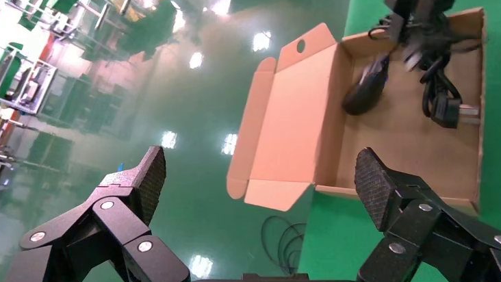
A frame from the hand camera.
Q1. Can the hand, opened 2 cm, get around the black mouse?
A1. No

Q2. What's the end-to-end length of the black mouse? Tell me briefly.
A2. Maybe 9.4 cm.

